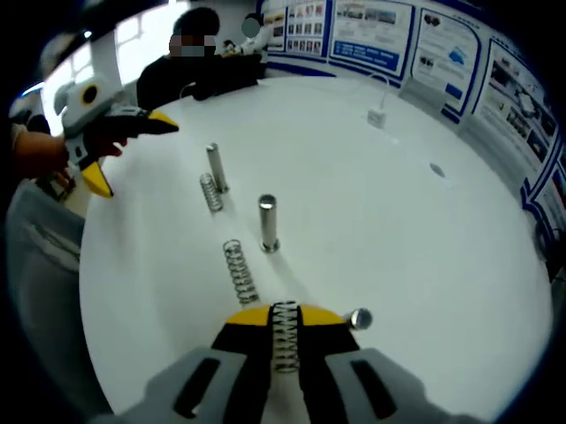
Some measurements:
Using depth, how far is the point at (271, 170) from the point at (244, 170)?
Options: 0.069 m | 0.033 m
0.033 m
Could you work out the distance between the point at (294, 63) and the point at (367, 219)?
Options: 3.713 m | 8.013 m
3.713 m
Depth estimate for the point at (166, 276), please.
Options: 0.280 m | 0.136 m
0.136 m
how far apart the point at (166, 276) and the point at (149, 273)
0.023 m
